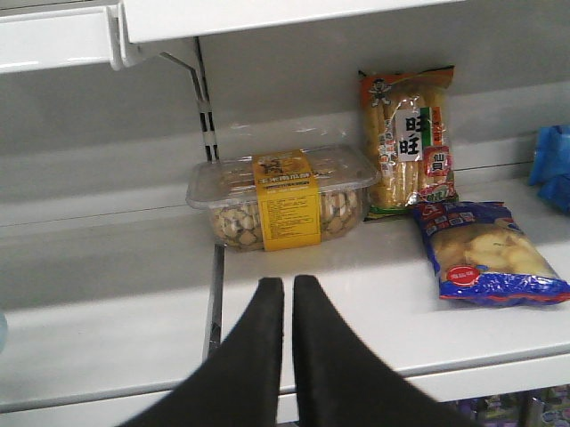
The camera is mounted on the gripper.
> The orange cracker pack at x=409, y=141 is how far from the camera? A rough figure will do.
0.59 m
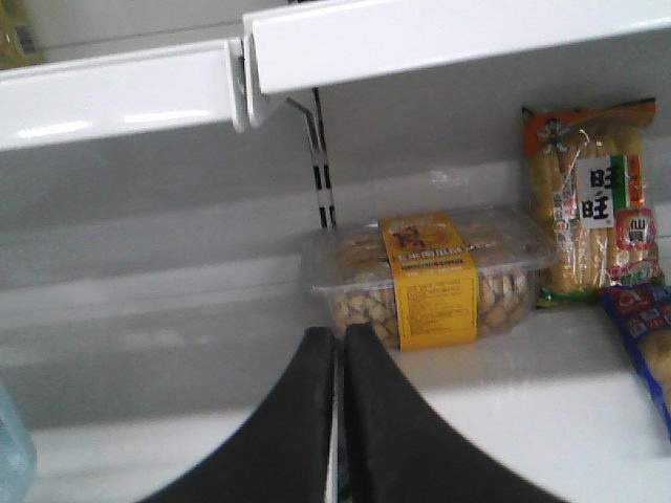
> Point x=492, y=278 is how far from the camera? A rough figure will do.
0.46 m
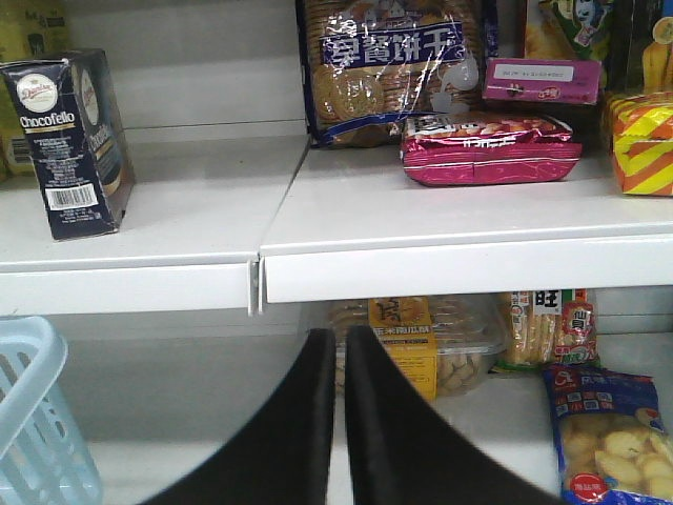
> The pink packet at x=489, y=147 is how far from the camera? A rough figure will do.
0.37 m
